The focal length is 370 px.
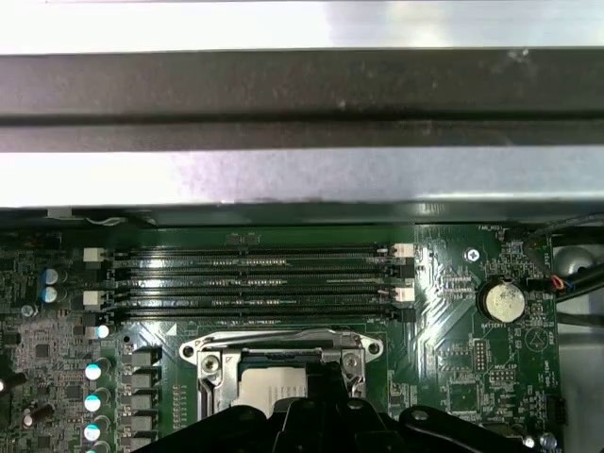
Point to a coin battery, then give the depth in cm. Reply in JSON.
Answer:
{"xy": [500, 302], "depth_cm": 18.6}

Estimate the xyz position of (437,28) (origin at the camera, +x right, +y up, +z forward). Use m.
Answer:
(0.081, 0.120, 0.221)

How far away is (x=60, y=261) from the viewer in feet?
0.628

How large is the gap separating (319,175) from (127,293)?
17.2 centimetres

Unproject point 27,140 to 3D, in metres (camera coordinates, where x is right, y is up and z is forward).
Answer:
(-0.033, 0.011, 0.045)

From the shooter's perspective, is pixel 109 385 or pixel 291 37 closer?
pixel 109 385

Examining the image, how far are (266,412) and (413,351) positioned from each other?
8.0 centimetres

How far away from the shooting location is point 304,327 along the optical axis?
0.189 m

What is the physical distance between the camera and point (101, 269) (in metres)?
0.177

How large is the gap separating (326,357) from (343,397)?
0.197 feet

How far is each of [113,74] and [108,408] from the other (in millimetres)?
194

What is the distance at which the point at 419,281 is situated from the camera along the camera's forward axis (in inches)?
7.59

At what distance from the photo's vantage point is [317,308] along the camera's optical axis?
0.621 feet

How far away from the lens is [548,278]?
18.5 centimetres

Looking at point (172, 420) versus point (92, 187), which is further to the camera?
point (172, 420)

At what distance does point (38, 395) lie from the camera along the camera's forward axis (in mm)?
187

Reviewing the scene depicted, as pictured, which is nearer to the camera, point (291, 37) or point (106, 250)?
point (106, 250)

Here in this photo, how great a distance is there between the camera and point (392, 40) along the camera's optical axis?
0.218 m
